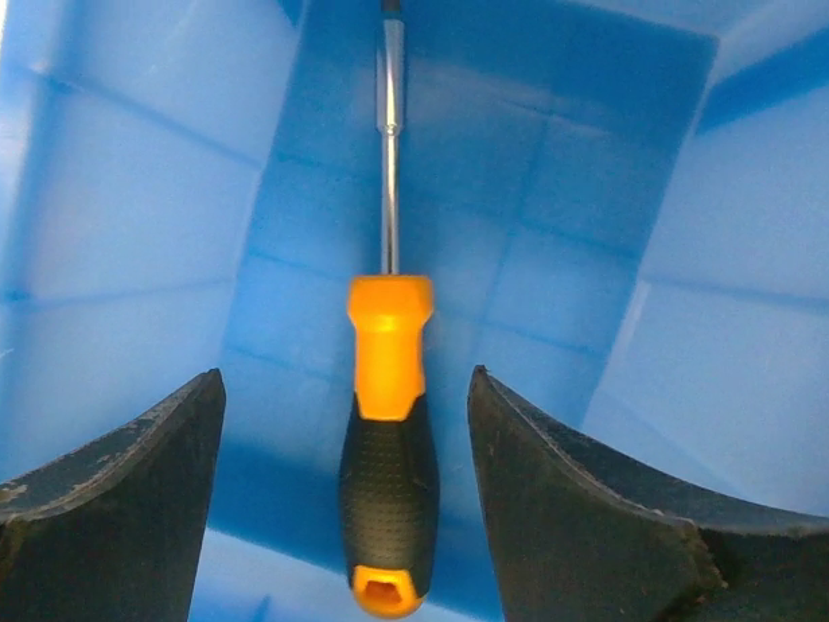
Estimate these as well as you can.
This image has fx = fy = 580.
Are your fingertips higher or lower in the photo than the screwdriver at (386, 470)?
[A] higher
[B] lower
A
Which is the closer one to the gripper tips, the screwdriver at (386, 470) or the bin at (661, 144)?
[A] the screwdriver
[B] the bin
A
